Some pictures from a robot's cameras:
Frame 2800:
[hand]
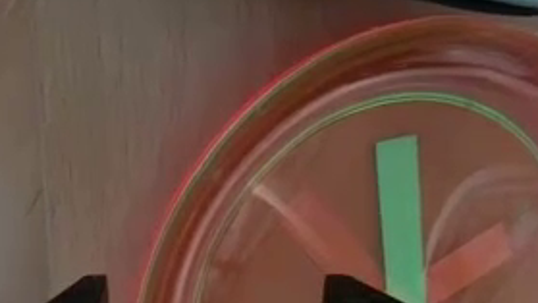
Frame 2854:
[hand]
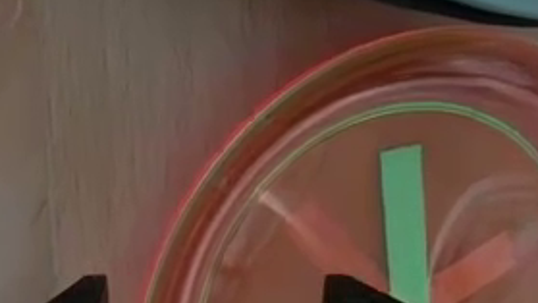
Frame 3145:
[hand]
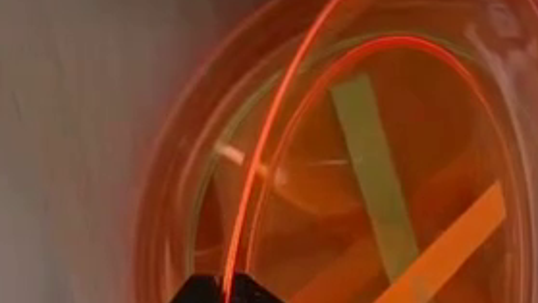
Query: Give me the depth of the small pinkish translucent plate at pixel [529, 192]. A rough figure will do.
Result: 8 inches
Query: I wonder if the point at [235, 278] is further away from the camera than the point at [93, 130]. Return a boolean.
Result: false
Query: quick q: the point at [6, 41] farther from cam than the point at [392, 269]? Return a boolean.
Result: false
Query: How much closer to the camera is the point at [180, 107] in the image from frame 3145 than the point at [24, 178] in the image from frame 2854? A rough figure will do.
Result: 4 inches
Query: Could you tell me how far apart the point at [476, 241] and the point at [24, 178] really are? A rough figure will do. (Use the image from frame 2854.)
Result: 8 inches
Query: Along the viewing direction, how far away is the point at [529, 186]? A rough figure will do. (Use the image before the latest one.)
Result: 7 inches
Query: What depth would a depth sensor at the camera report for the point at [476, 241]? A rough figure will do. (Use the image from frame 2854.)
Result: 7 inches
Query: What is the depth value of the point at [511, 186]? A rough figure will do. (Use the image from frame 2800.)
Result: 7 inches
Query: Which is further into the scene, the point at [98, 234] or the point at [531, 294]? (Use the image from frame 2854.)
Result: the point at [531, 294]
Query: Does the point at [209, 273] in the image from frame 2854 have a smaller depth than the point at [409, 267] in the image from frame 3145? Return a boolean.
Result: true
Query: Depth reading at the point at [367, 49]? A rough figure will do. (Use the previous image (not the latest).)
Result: 6 inches
